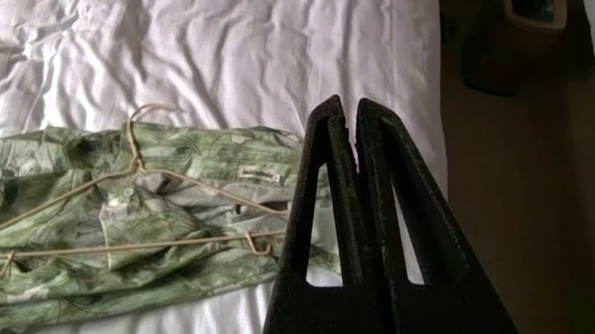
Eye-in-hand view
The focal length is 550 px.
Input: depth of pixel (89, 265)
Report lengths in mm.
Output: 649 millimeters
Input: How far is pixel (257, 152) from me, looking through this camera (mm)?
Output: 726 millimeters
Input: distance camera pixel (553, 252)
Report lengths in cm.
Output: 142.5 centimeters
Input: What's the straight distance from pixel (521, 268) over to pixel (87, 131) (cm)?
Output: 111.3 centimeters
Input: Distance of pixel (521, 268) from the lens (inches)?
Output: 54.9 inches
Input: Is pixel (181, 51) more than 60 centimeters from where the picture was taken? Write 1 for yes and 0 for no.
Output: 1
